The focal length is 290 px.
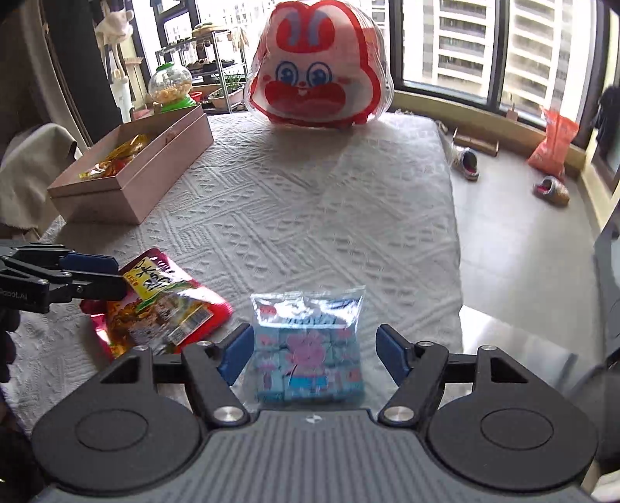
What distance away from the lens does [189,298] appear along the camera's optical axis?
18.1cm

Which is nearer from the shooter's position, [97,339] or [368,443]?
[368,443]

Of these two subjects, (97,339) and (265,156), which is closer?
(97,339)

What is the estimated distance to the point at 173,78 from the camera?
389mm

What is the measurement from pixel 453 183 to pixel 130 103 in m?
1.93

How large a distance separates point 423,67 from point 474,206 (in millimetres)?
1128

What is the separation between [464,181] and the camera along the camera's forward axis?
3.915 feet

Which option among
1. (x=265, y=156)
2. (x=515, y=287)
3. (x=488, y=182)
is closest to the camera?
(x=265, y=156)

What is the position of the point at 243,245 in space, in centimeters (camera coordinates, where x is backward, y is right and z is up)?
(-23.9, -6.0, 1.4)

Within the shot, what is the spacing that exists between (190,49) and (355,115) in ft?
9.32

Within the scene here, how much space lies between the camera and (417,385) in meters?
0.07

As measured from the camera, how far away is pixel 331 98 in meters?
0.34

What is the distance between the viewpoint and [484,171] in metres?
1.24

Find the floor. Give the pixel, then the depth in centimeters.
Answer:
[517,222], 98.5 centimeters

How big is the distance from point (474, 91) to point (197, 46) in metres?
2.38

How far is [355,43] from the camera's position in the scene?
0.943ft

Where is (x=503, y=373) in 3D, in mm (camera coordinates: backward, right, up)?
(-70, 59, -35)

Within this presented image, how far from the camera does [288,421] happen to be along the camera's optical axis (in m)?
0.05
